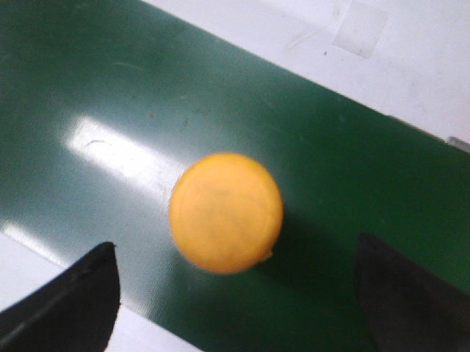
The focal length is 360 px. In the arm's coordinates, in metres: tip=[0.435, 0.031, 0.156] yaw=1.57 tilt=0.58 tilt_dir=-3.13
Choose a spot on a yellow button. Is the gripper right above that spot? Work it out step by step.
Yellow button: pixel (225, 203)
Going straight down, the gripper lands at: (242, 266)
Error right in the picture: about -0.004 m
Error up in the picture: about 0.020 m
Picture right, in the arm's axes = (cos(yaw), sin(yaw)) = (cos(1.57), sin(1.57)) = (0.001, 1.000)
Picture up, in the arm's axes = (-sin(yaw), cos(yaw)) = (-1.000, 0.001)
Move = error right * picture right + error up * picture up = -0.004 * (0.001, 1.000) + 0.020 * (-1.000, 0.001) = (-0.020, -0.004) m
Goal = tip + move = (0.435, 0.031) + (-0.020, -0.004) = (0.415, 0.027) m
Length of the move = sqrt((-0.020)^2 + (-0.004)^2) = 0.02040 m
Lined up (within 0.02 m)? 0.02040 >= 0.02, so no
